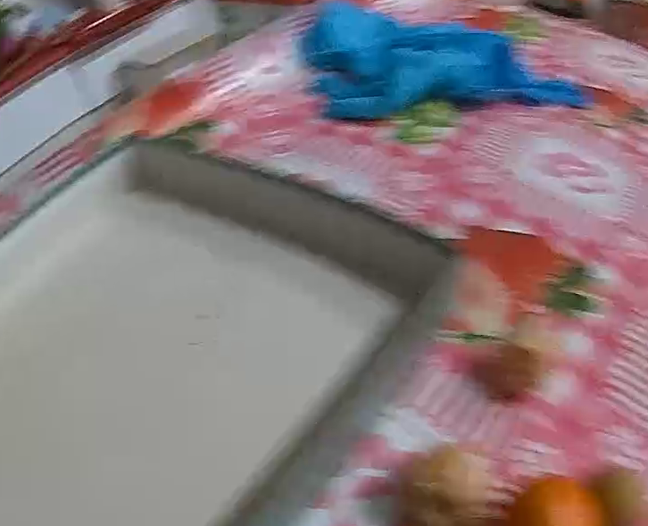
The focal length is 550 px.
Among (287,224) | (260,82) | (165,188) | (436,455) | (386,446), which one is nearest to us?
(436,455)

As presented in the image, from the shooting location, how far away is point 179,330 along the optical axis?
0.774 feet

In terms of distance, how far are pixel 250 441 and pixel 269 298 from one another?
72 millimetres

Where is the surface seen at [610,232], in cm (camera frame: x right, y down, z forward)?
(16.1, -2.7, 28.0)

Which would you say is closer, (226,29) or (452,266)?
(452,266)

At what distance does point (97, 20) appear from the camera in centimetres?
151.5

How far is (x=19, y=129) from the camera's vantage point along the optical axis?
1.391 meters

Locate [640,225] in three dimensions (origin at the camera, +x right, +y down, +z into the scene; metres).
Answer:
(0.187, -0.034, 0.286)

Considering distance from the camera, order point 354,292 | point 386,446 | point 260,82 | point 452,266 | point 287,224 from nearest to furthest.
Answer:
point 386,446
point 452,266
point 354,292
point 287,224
point 260,82

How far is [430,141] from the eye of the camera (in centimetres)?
34.5

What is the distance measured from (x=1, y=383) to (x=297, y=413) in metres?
0.142

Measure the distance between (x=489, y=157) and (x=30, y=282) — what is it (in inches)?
11.01

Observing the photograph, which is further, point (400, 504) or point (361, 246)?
point (361, 246)

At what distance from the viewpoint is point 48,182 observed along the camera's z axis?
29.8 centimetres

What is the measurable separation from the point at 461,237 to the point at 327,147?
0.112 meters

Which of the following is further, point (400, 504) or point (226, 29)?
point (226, 29)

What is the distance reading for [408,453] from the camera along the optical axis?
0.192 m

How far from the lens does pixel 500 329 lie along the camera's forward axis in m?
0.233

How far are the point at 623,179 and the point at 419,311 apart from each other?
20.8 cm

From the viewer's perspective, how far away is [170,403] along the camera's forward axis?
20.8 cm

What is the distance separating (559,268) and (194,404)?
187 millimetres

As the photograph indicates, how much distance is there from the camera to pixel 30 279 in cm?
27.1

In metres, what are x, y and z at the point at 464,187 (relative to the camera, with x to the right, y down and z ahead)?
(0.081, -0.046, 0.309)
